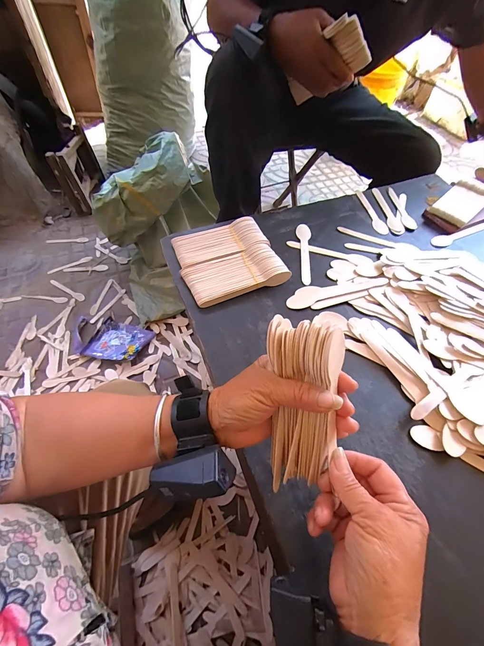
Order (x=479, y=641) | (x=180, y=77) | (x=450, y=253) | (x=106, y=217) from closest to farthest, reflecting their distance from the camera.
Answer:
(x=479, y=641) → (x=450, y=253) → (x=106, y=217) → (x=180, y=77)

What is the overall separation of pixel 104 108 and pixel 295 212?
1.418 meters

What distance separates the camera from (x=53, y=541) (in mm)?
251

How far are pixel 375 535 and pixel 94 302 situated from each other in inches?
42.35

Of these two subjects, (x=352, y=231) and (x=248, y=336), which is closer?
(x=248, y=336)

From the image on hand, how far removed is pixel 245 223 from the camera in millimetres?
551

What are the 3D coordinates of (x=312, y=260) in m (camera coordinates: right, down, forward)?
(0.131, -0.115, 0.547)

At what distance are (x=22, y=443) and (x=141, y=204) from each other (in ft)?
2.338

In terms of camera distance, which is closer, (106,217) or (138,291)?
(106,217)

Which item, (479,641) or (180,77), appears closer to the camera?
(479,641)

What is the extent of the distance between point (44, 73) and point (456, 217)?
2154 millimetres

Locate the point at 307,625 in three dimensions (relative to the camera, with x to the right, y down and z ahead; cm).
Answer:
(4.7, 21.6, 21.0)

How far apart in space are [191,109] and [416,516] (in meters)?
1.571

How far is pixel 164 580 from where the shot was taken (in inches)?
24.54

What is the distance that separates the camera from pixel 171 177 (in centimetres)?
84.9

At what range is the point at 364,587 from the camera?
20.0 centimetres

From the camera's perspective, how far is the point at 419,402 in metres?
0.378

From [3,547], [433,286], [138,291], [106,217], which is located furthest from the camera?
[138,291]

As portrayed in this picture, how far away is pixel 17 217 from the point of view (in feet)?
4.493

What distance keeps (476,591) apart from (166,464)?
0.326 meters

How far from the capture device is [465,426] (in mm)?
363

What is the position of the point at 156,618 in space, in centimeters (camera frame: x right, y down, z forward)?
(-17.5, 60.3, 60.0)

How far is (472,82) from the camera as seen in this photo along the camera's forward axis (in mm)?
771
